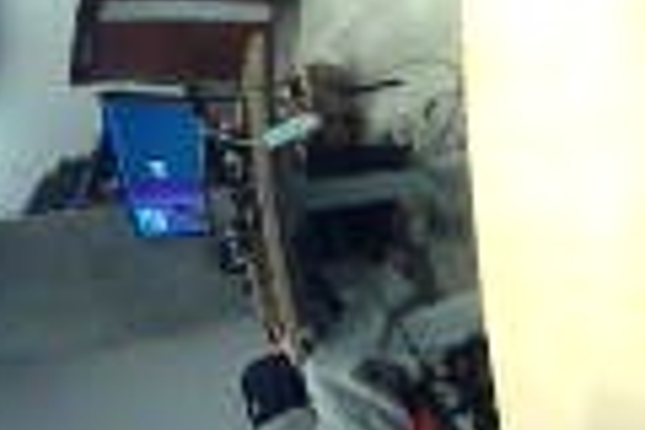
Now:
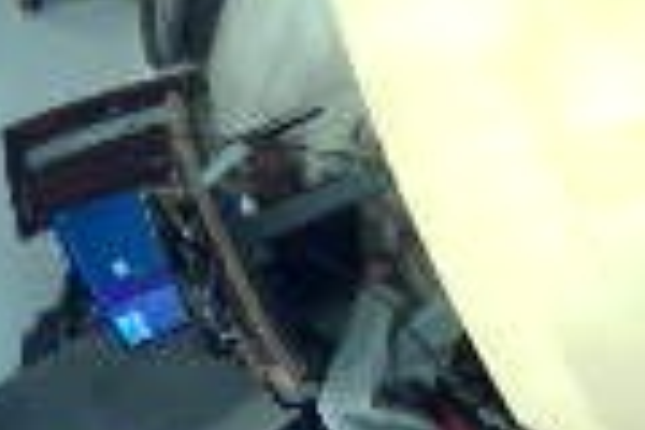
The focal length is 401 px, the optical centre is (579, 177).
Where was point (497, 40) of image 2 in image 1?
out of view
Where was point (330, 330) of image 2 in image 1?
[341, 288]
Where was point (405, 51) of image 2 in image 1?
[543, 216]
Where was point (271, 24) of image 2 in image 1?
out of view
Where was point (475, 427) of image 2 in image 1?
out of view
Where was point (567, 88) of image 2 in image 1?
out of view
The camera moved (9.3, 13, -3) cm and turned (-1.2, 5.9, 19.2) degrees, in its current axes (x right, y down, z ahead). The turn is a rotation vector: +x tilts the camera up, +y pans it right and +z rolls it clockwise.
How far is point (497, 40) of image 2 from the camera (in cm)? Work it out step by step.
In image 1: out of view, so can't triangulate
Estimated depth ~ 24.5 cm
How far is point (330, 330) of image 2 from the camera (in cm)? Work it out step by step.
In image 1: (341, 288)
Lens distortion: too large to triangulate
Estimated depth ~ 150.5 cm
